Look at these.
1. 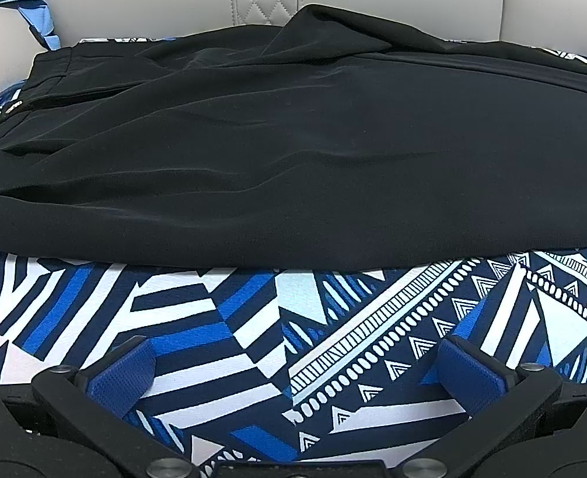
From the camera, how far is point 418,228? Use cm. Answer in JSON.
{"result_cm": 17.7}
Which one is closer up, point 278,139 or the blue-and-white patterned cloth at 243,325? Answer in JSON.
{"result": "blue-and-white patterned cloth at 243,325"}
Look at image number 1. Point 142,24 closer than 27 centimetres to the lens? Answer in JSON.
{"result": false}
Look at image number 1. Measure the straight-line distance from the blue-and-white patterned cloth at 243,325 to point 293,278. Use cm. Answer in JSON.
{"result_cm": 2.8}
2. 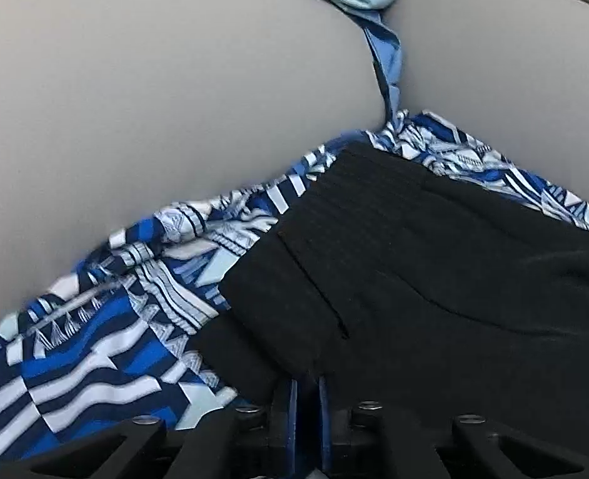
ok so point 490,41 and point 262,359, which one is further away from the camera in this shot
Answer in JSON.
{"result": "point 490,41"}
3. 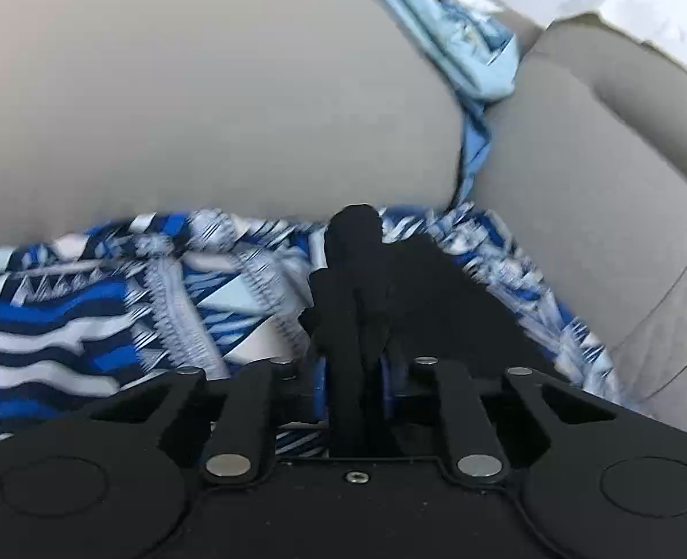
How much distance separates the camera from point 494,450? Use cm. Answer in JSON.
{"result_cm": 6.6}
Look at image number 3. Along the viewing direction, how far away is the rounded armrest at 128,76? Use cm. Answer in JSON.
{"result_cm": 14.6}
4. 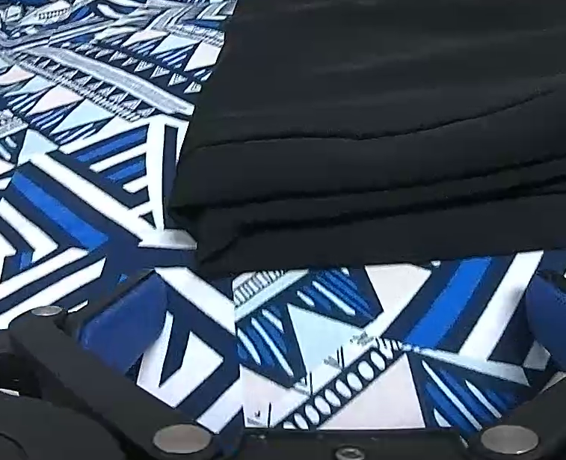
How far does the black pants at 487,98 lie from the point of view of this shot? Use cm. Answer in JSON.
{"result_cm": 16.2}
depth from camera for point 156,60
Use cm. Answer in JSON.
{"result_cm": 28.2}
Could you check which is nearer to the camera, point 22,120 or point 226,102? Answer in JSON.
{"result": "point 226,102"}
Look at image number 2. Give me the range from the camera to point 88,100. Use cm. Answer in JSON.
{"result_cm": 20.2}
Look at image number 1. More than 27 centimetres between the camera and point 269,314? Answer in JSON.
{"result": false}
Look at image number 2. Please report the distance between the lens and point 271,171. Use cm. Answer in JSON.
{"result_cm": 31.1}
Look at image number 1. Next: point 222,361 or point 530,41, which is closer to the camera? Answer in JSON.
{"result": "point 222,361"}
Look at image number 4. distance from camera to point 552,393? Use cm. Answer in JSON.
{"result_cm": 7.0}
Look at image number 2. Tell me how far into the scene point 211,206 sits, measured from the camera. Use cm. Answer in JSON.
{"result_cm": 24.5}
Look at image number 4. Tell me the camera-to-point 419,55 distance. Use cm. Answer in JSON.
{"result_cm": 20.4}
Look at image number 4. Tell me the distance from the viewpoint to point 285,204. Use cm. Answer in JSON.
{"result_cm": 15.2}
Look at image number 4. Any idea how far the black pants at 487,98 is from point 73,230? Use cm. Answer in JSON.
{"result_cm": 14.0}
